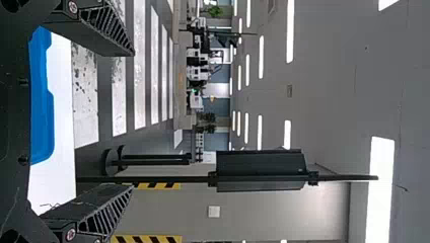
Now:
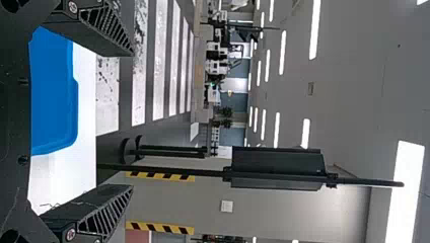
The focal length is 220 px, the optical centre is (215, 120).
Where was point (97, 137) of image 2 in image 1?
[76, 149]
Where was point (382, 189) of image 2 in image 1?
[360, 184]
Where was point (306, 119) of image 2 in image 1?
[287, 121]
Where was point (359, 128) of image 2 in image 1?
[336, 126]
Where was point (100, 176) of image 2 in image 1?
[80, 190]
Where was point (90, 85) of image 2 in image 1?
[67, 96]
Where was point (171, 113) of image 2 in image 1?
[154, 121]
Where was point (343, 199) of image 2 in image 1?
[325, 196]
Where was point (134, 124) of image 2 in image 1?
[115, 134]
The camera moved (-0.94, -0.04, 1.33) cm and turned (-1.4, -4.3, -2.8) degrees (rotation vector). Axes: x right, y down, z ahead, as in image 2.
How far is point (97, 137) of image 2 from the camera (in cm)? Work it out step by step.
Same point in image 1: (76, 149)
Lens distortion: small
Without the rotation = (76, 149) rotated by (1.4, 4.3, 2.8) degrees = (97, 136)
Shift in y = 136 - 137 = -1 px, too small to triangulate
Estimated depth ≈ 189.6 cm
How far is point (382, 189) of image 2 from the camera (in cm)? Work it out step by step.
Same point in image 1: (360, 184)
Lens distortion: small
Without the rotation = (360, 184) rotated by (1.4, 4.3, 2.8) degrees = (380, 189)
Shift in x = 380 - 382 = -2 px, too small to triangulate
Estimated depth ≈ 215.0 cm
